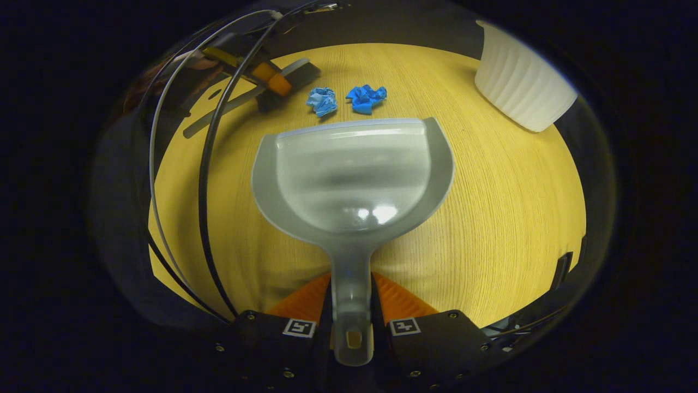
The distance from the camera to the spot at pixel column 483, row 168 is 16.7 centimeters.
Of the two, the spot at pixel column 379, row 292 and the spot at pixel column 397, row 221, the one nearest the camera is the spot at pixel column 379, row 292.
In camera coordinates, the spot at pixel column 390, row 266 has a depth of 15.6 centimeters.
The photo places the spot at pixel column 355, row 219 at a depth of 16.8 centimeters.
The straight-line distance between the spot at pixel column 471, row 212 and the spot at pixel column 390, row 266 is 11.1 centimeters.
